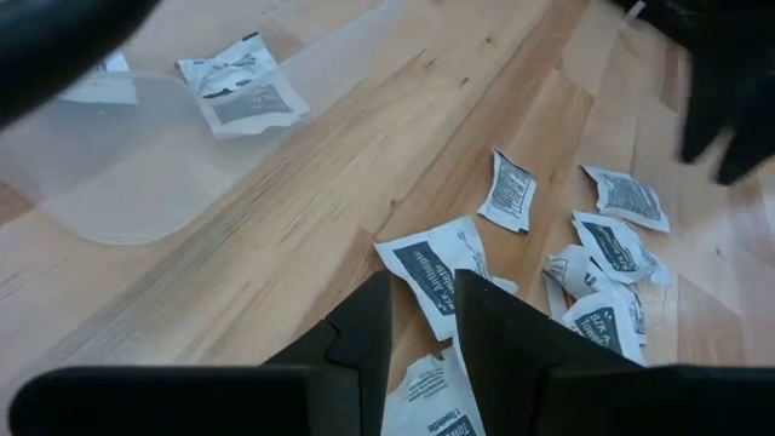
[INFO] tool tip to the white packet located at (x=504, y=210): 117 millimetres
[INFO] sideways move to the small packet located at (x=431, y=409): Right by 4 millimetres
[INFO] the small packet located at (x=431, y=409) forward separation from the jaw tips along the gripper's axis: 6 millimetres
[INFO] Own-frame vertical gripper shift toward the small packet located at (x=431, y=409): Down
